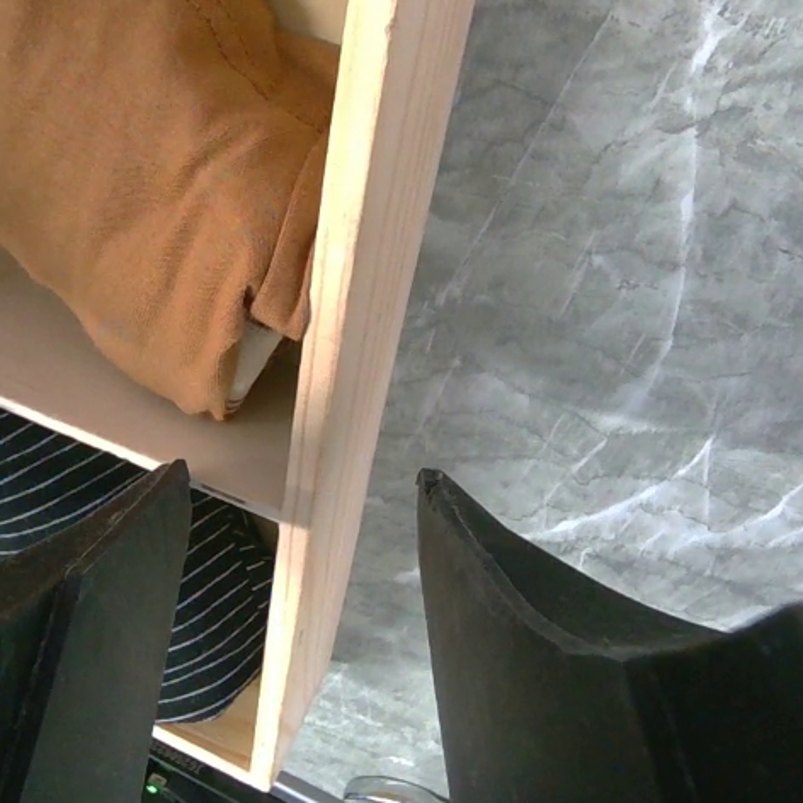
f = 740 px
Determine the left-right offset of the brown cloth roll at pixel (109, 113) from the fingertips. Report lengths in mm.
left by 31
would 20 mm of forward travel leave the gripper short of the brown cloth roll at pixel (109, 113)
Yes.
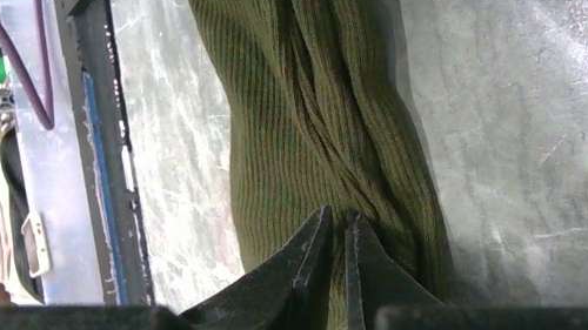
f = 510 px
Determine the left-right offset of the green cloth at pixel (325, 149) from the fingertips. Report lengths in mm.
left by 4
